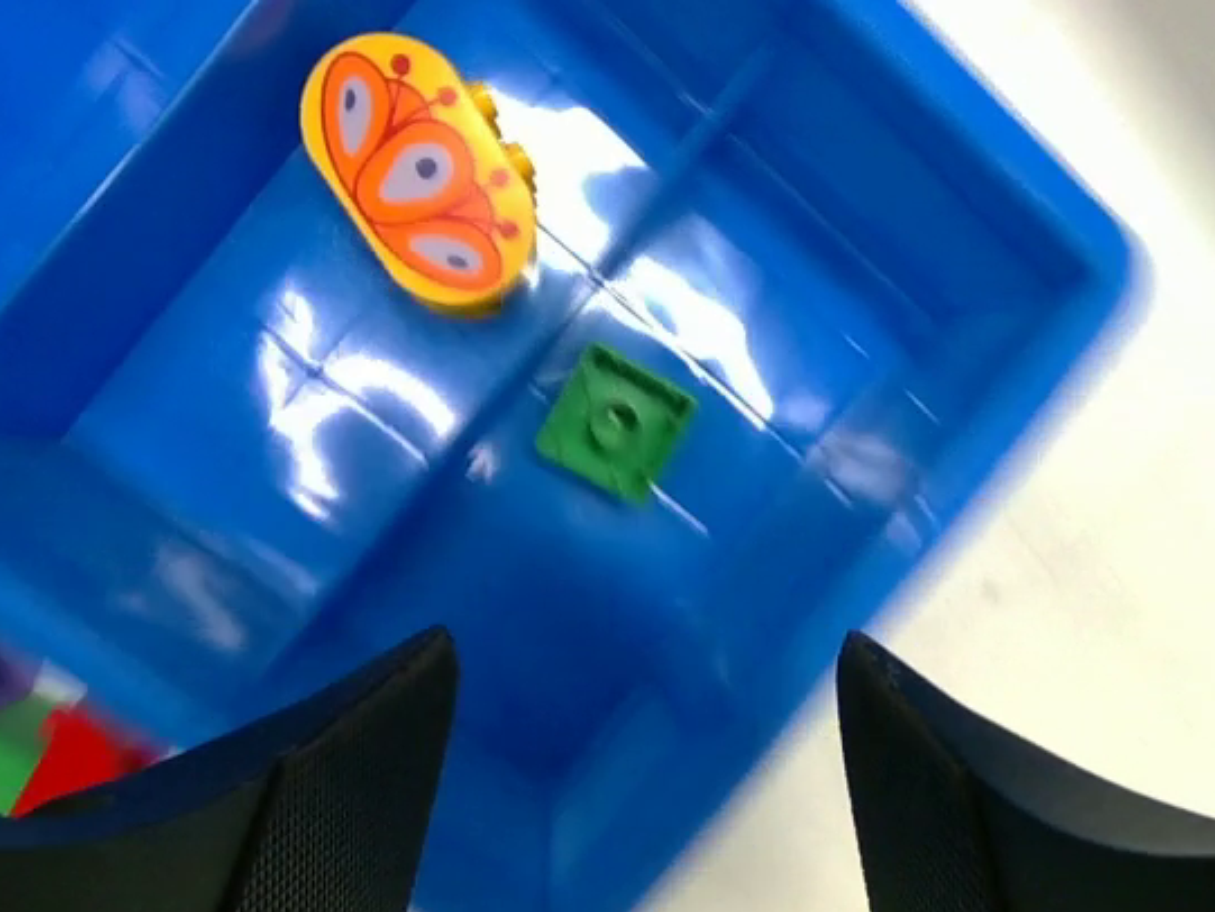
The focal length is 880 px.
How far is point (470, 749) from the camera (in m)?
0.242
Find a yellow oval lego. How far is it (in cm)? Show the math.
Position in the image: (403, 140)
Edges: (343, 44), (511, 290)
Size in the image = sqrt((511 - 343)^2 + (290 - 44)^2) = 298 px
Real size ≈ 6.5 cm
Depth = focal length * real size / size in the image = 880 * 6.5 / 298 = 19.2 cm
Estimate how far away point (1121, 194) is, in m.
0.266
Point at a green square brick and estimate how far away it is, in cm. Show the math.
Position in the image: (618, 421)
Edges: (562, 394), (670, 455)
Size in the image = sqrt((670 - 562)^2 + (455 - 394)^2) = 124 px
Real size ≈ 3.2 cm
Depth = focal length * real size / size in the image = 880 * 3.2 / 124 = 22.7 cm
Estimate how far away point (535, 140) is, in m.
0.235
